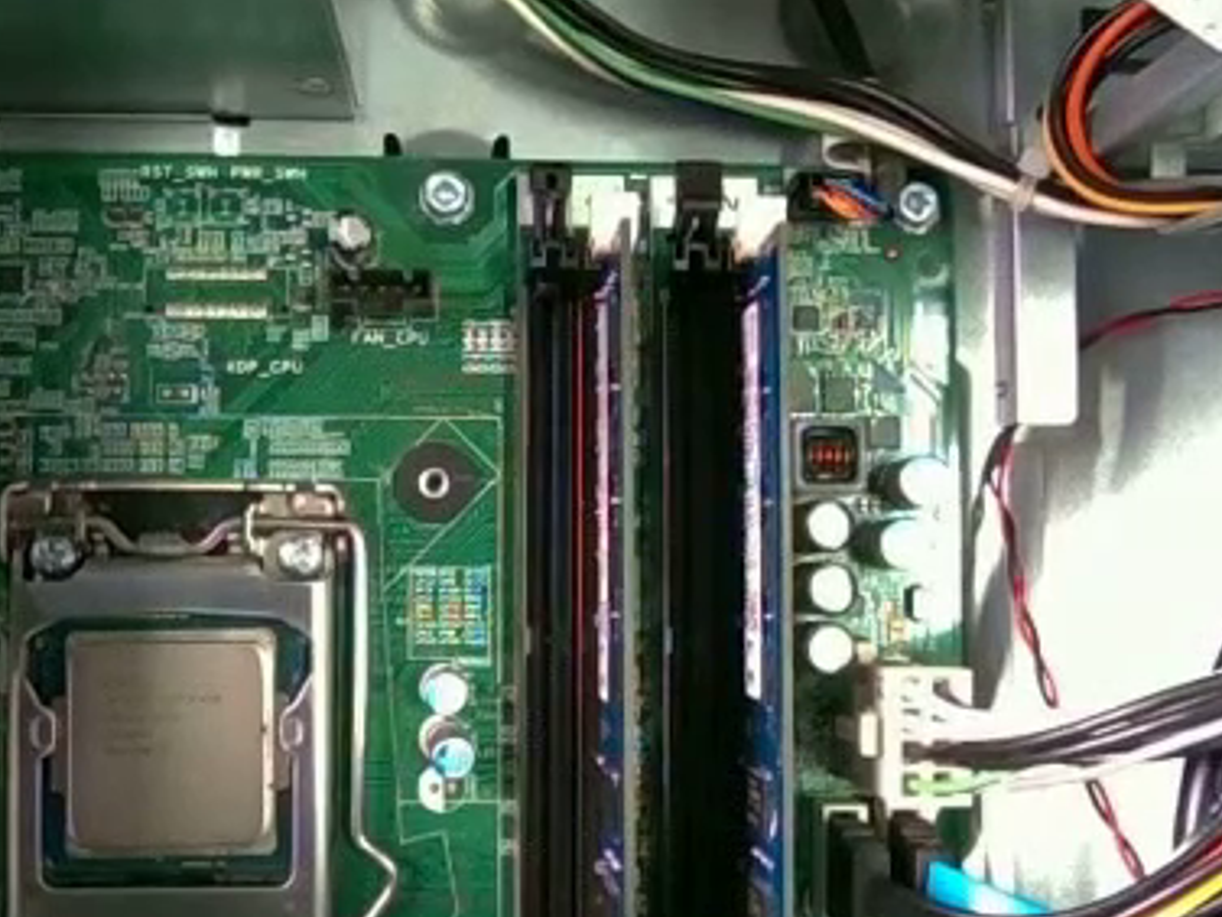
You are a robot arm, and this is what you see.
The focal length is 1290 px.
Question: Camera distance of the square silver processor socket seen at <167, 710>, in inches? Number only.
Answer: 7

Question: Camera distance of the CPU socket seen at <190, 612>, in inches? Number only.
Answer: 7

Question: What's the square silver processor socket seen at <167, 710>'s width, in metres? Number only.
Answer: 0.03

